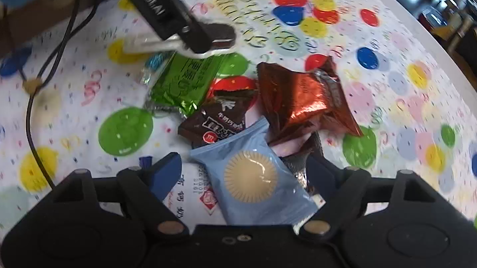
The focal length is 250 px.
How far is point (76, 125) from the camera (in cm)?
18.6
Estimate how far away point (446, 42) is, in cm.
140.1
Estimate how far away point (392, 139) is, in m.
0.254
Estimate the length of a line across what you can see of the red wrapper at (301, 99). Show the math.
Physical size ≈ 7.3 cm
Edge pixels: (263, 103), (344, 96)
Apparent size = √((344 − 263)² + (103 − 96)²) = 81 px
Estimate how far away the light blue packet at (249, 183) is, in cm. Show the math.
Physical size ≈ 5.3 cm
Edge pixels: (218, 201), (284, 164)
Apparent size = √((284 − 218)² + (201 − 164)²) = 76 px
Depth = focal length × physical size ÷ apparent size = 250 × 5.3 ÷ 76 = 17.4 cm
